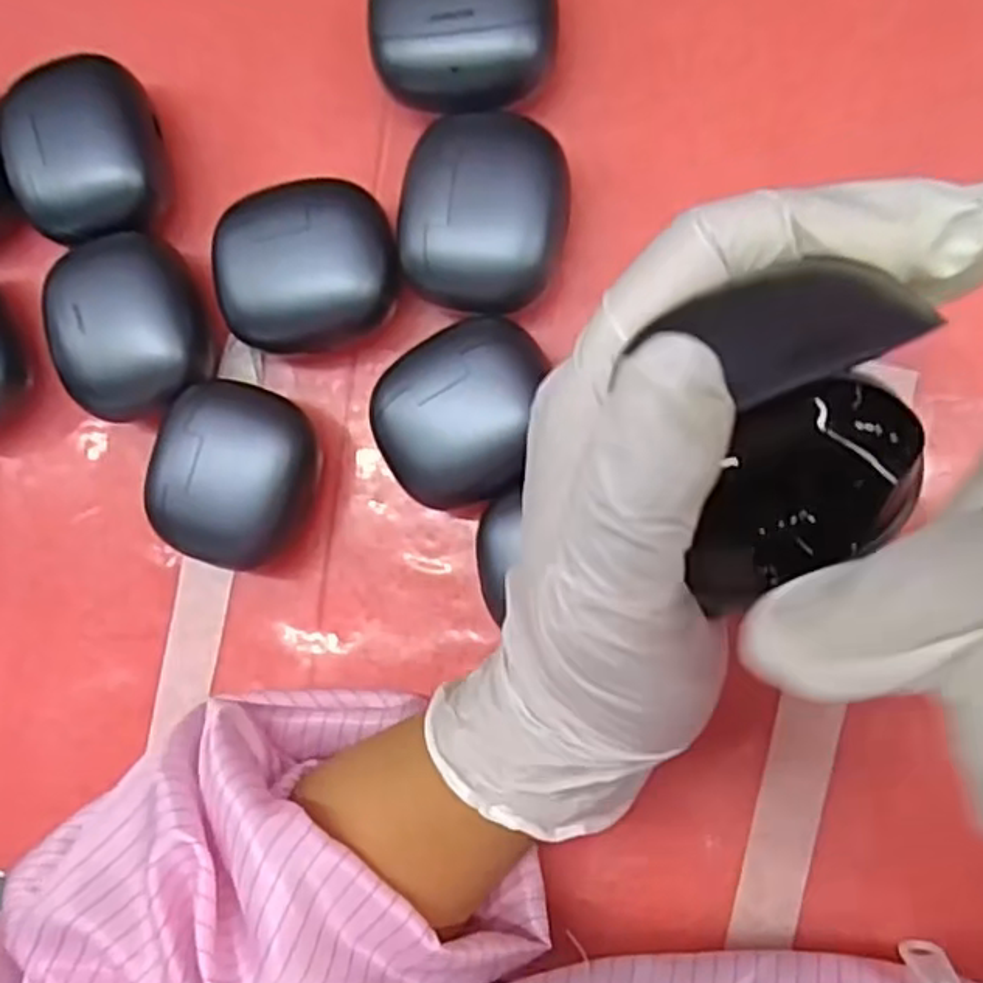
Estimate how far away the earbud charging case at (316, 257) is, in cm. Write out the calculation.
Opposite edges: (211, 263), (398, 263)
Real size ≈ 5.9 cm
Size in the image = 398 − 211 = 187 px
Focal length ≈ 900 px
Depth = focal length × real size / size in the image = 900 × 5.9 / 187 = 28.4 cm
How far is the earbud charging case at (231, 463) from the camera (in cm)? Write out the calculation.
Opposite edges: (232, 380), (232, 571)
Real size ≈ 6.2 cm
Size in the image = 571 − 380 = 191 px
Depth = focal length × real size / size in the image = 900 × 6.2 / 191 = 29.2 cm
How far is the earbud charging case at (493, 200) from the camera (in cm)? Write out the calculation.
Opposite edges: (485, 112), (485, 314)
Real size ≈ 6.1 cm
Size in the image = 314 − 112 = 202 px
Depth = focal length × real size / size in the image = 900 × 6.1 / 202 = 27.2 cm
